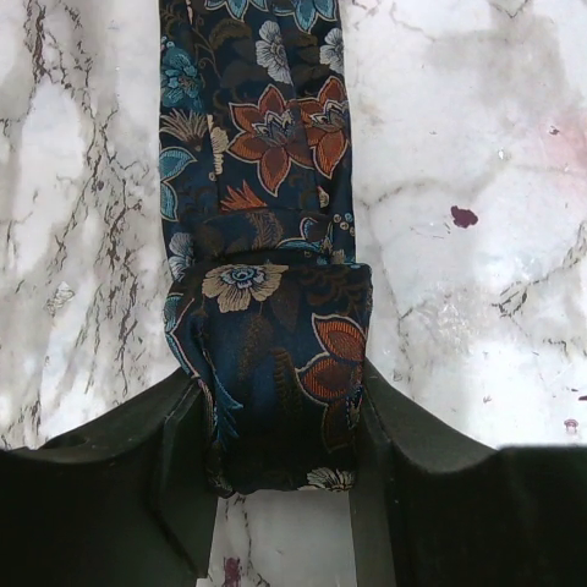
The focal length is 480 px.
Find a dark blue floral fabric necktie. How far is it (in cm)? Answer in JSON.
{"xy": [269, 302], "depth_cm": 10.6}
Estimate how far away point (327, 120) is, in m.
0.163
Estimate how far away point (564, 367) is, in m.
0.155
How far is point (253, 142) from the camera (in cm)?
15.9
